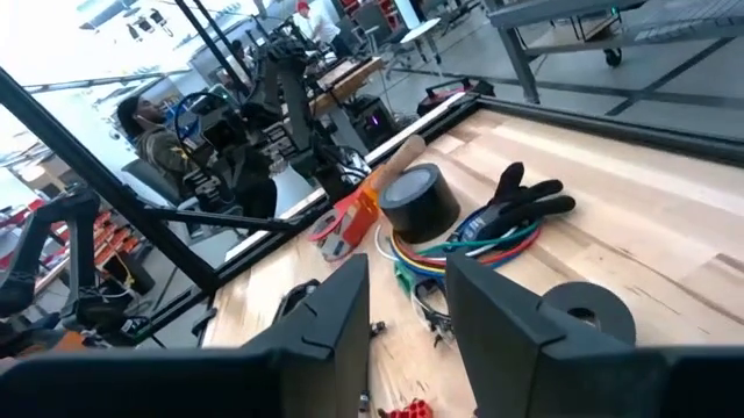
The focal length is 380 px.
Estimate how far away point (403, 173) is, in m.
0.61
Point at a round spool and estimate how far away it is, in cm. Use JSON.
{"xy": [420, 207], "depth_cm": 52.8}
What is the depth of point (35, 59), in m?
3.98
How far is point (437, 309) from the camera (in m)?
0.44
